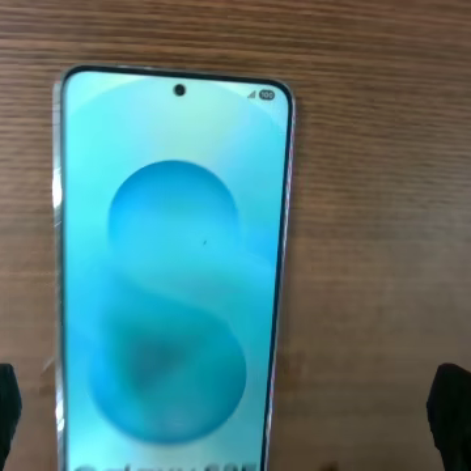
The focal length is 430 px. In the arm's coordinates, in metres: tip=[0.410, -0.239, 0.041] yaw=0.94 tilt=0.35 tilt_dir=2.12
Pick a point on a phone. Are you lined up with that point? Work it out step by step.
Phone: pixel (173, 139)
Spot straight below the gripper: (207, 323)
Offset right in the image: about -0.010 m
Offset up in the image: about 0.058 m
Image right, in the arm's axes = (cos(yaw), sin(yaw)) = (cos(0.94), sin(0.94)) = (0.590, 0.808)
Image up, in the arm's axes = (-sin(yaw), cos(yaw)) = (-0.808, 0.590)
Move = offset right * image right + offset up * image up = -0.010 * (0.590, 0.808) + 0.058 * (-0.808, 0.590) = (-0.053, 0.026) m
Goal = tip + move = (0.410, -0.239) + (-0.053, 0.026) = (0.357, -0.213) m
Length of the move = sqrt((-0.053)^2 + 0.026^2) = 0.059 m
Lined up (within 0.02 m)? 0.059 >= 0.02, so no
